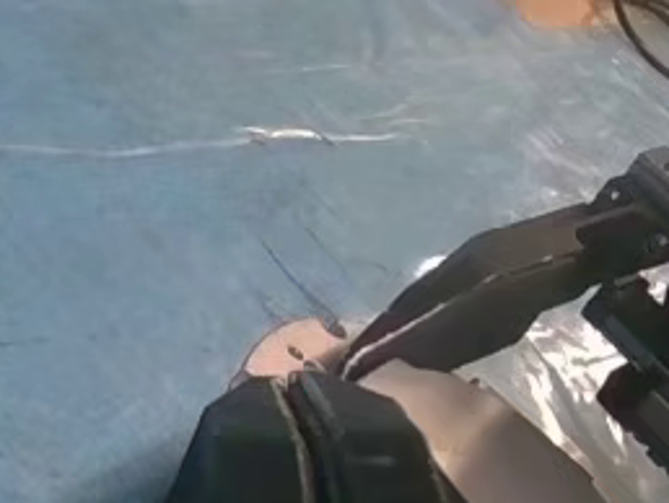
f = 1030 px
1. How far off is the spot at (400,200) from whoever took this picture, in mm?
345 millimetres.
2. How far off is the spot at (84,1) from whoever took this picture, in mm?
317 millimetres.
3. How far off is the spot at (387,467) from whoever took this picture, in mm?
76 millimetres.
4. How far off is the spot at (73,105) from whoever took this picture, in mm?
267 millimetres.
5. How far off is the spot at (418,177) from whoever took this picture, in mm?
368 millimetres.
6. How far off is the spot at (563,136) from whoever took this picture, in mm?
505 millimetres.
